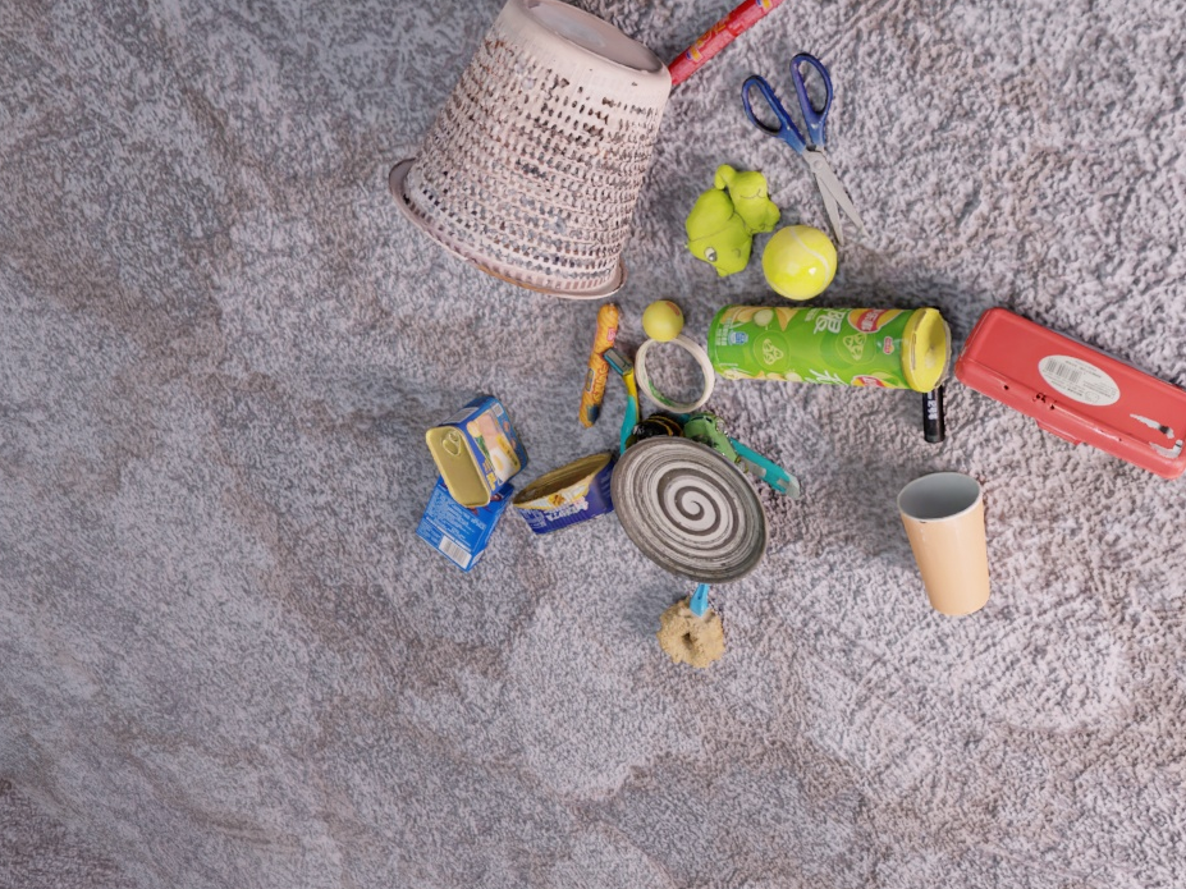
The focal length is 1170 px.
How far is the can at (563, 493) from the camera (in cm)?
130.2
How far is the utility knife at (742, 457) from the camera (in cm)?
120.7
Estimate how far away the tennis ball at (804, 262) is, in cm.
103.5
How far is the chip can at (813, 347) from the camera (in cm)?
104.8
